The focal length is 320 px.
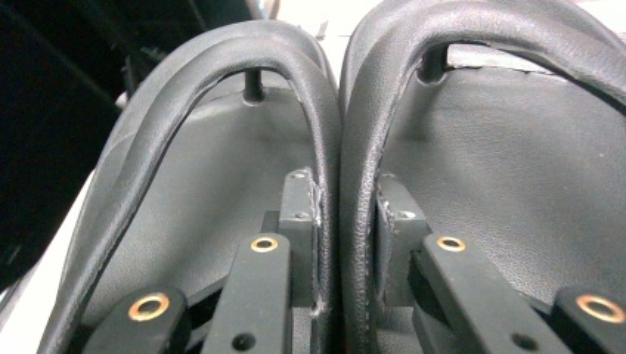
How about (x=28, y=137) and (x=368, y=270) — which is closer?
(x=368, y=270)

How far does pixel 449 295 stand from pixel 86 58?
1.208 m

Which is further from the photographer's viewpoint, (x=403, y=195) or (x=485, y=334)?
(x=403, y=195)

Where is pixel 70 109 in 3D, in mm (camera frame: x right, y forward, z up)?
(-668, 878, 184)

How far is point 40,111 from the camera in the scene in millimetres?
813

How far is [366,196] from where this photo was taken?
8.7 centimetres

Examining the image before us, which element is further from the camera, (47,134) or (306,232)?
(47,134)

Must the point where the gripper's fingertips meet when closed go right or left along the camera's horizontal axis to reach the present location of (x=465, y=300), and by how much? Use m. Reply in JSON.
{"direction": "right", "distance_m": 0.018}

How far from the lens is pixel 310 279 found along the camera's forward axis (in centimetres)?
7.9

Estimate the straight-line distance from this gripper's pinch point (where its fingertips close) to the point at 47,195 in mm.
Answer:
1042

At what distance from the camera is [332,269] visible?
0.087 metres

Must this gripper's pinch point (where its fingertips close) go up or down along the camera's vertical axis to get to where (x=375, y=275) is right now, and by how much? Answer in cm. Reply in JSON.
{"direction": "down", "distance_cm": 2.0}

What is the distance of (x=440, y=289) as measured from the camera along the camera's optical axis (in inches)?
2.43

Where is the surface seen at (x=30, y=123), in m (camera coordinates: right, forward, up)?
(-0.702, 0.793, 0.133)

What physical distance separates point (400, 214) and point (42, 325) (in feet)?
1.435

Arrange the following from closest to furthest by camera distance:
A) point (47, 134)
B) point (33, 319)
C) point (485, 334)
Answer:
1. point (485, 334)
2. point (33, 319)
3. point (47, 134)

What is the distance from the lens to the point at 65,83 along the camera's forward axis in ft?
2.820

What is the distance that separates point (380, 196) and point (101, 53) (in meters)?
1.201

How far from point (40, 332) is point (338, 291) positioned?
41.3 centimetres

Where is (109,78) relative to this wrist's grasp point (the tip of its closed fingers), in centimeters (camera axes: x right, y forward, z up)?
(-67.3, 93.3, 32.8)

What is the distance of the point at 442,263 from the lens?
0.213 ft

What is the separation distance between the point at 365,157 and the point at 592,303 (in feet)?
0.183

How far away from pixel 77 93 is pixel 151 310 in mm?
1075

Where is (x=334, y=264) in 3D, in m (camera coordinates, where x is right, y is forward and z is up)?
(0.006, 0.088, -0.024)

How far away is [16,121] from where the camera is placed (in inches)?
30.22

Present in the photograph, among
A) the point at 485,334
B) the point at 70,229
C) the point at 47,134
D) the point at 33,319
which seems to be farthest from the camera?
the point at 47,134

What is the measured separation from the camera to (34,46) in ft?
2.556
